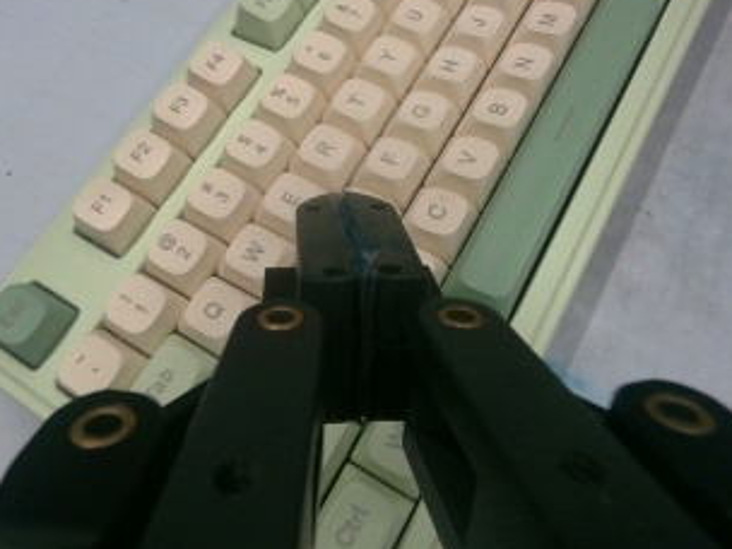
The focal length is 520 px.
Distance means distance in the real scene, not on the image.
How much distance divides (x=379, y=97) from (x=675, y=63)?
9.1 centimetres

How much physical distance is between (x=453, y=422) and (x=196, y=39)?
211 mm

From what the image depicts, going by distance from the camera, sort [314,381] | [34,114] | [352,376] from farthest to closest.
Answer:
[34,114]
[352,376]
[314,381]

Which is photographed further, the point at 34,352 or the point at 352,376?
the point at 34,352

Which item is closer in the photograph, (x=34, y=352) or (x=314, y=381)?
(x=314, y=381)

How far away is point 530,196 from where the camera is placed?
14.3 cm

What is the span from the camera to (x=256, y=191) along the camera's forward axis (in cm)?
14.8

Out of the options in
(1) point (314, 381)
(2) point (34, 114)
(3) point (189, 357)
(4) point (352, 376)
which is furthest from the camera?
(2) point (34, 114)

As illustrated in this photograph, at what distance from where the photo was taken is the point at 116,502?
0.05 m

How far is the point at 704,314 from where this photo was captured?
0.15 m

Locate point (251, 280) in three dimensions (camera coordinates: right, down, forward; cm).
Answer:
(-3.1, 0.2, 13.6)

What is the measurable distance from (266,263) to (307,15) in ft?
0.31

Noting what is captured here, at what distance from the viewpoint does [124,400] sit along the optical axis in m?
0.06

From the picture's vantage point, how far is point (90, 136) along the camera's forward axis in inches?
7.99

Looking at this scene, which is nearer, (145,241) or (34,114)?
(145,241)

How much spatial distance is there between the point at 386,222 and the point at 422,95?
2.76 inches

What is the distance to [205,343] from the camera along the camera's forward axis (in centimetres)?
13.2

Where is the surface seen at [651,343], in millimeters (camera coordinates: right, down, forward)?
(78, 19, 153)

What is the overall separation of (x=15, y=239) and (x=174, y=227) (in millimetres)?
93

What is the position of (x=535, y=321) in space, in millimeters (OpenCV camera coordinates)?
(42, 12, 137)

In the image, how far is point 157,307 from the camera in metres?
0.13

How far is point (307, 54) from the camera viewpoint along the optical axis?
16.1 cm

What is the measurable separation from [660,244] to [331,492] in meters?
0.12
